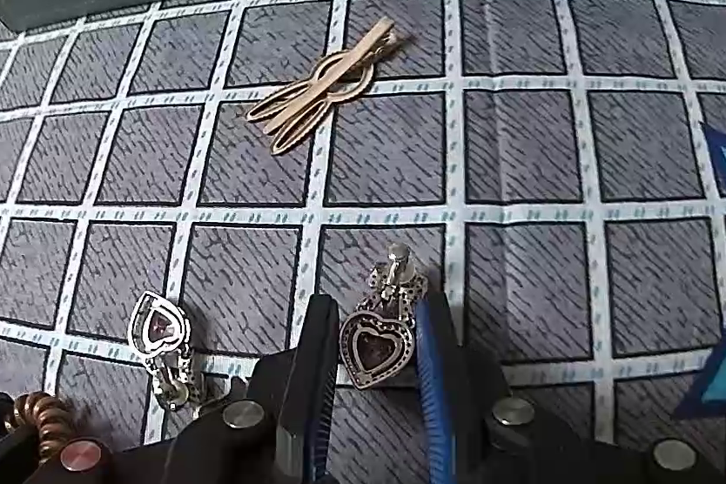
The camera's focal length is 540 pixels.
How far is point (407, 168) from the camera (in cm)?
15.4
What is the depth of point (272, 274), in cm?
14.4
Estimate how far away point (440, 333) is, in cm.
10.5
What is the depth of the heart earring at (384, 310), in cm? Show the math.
True size ≈ 3.8 cm
Endpoints: (368, 388), (398, 243)
Size in pixels = sqrt((398 - 368)^2 + (388 - 243)^2) = 148 px
Distance from the camera = focal length * true size / size in pixels = 540 * 3.8 / 148 = 13.9 cm
